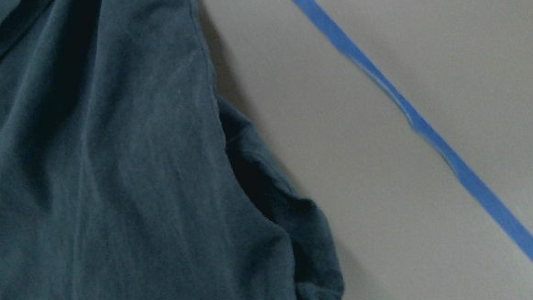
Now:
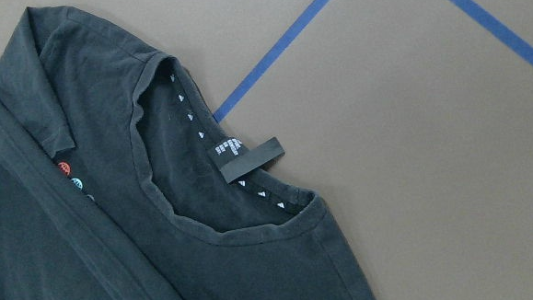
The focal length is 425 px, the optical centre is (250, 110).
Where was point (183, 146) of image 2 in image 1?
out of view
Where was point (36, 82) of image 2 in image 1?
out of view
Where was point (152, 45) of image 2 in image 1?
out of view
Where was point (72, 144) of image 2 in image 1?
out of view
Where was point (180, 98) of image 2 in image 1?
out of view
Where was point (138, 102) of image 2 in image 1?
out of view
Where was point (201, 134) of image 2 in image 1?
out of view
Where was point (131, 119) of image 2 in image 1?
out of view
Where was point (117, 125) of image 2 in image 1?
out of view
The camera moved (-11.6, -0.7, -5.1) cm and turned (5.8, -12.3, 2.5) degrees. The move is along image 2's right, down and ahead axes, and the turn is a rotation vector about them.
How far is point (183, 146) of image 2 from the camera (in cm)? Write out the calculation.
In image 1: out of view, so can't triangulate
Depth ≈ 39.0 cm
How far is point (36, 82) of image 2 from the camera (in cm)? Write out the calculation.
In image 1: out of view, so can't triangulate
Depth ≈ 45.6 cm
